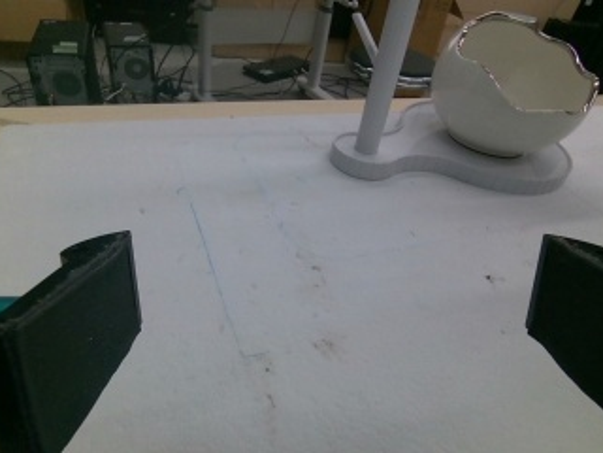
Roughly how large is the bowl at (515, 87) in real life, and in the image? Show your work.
True size ≈ 12.2 cm
Edges: (448, 46), (567, 132)
Size in pixels = √((567 - 448)² + (132 - 46)²) = 147 px
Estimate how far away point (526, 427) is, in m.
0.19
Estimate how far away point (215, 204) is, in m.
0.29
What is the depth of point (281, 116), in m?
0.41
